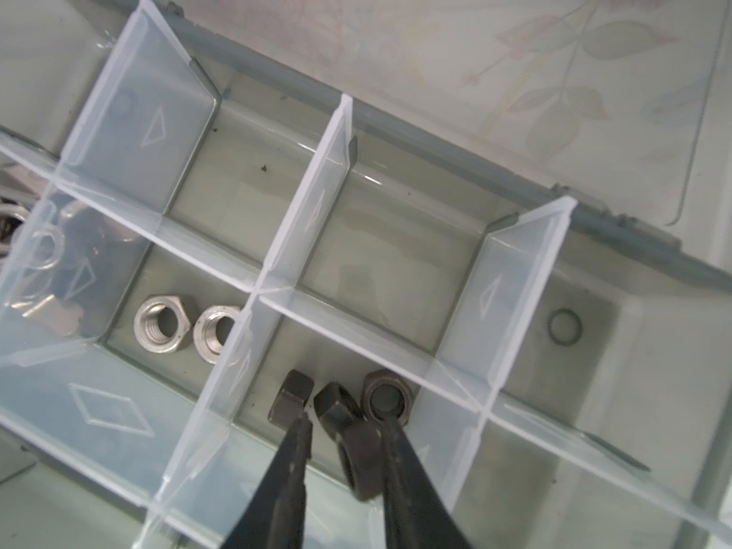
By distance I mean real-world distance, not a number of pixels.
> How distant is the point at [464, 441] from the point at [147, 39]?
6.1 inches
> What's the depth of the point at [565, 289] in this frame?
5.8 inches
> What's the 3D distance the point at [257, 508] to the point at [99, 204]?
3.5 inches
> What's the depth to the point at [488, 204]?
5.0 inches
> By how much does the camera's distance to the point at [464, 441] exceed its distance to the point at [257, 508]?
1.2 inches
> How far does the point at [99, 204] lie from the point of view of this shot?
3.4 inches
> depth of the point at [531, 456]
5.8 inches
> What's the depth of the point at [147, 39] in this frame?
3.7 inches
